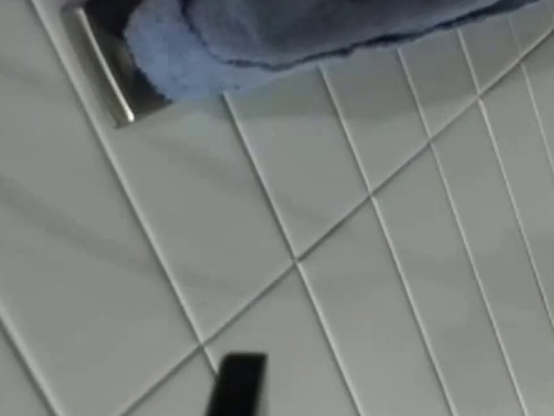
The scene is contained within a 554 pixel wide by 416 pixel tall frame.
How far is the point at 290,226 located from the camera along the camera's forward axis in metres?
0.465

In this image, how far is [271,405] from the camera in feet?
1.446

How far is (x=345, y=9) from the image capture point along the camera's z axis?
36.0cm

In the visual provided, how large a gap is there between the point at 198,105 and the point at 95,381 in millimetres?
132

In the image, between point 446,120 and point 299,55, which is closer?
point 299,55

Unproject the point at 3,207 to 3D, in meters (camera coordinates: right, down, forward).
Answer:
(-0.098, 0.000, 0.349)

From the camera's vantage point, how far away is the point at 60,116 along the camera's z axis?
0.374 meters

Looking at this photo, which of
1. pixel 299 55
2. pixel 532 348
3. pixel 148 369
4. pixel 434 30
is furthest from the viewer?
pixel 532 348

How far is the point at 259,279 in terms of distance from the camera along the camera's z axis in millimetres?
444

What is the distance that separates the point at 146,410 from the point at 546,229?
1.295 ft

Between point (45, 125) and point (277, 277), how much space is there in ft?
0.452

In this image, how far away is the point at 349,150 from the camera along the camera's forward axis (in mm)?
508

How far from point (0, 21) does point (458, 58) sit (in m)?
0.334

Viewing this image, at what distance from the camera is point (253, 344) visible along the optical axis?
1.430ft

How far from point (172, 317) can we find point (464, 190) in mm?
261

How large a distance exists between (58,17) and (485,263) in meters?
0.335

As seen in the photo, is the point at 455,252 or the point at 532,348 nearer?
the point at 455,252

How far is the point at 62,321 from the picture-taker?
0.361 metres

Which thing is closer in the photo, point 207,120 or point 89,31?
point 89,31

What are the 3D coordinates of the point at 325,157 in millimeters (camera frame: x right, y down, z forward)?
(25, -26, 492)

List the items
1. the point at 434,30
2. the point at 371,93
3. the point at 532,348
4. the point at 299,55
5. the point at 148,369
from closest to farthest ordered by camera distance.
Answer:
1. the point at 299,55
2. the point at 148,369
3. the point at 434,30
4. the point at 371,93
5. the point at 532,348

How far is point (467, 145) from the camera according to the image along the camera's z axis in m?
0.605

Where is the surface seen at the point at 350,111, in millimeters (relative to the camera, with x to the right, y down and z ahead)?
(40, -52, 513)
